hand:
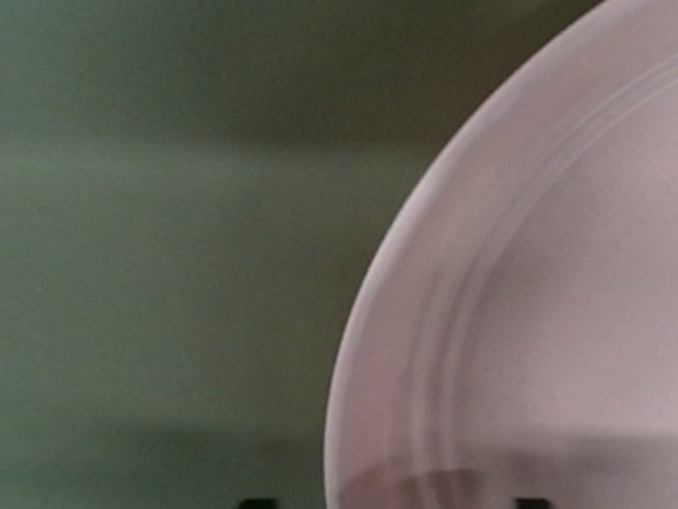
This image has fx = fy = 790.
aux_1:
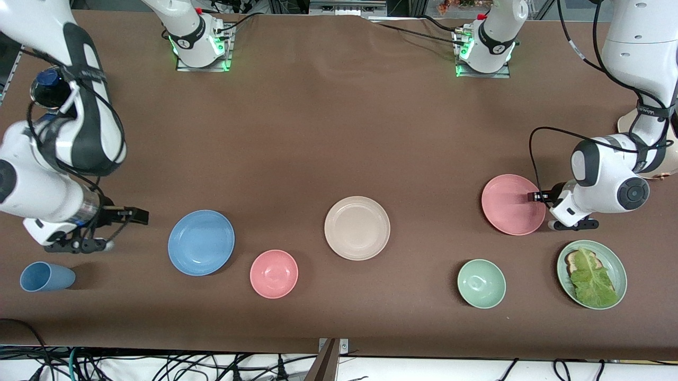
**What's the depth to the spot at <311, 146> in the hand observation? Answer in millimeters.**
139

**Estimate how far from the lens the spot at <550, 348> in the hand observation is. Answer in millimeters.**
146

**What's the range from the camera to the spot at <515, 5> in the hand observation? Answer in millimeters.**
125

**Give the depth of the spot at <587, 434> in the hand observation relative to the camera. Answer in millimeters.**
152

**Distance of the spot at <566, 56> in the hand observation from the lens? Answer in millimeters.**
110

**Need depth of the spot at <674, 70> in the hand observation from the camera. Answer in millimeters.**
120

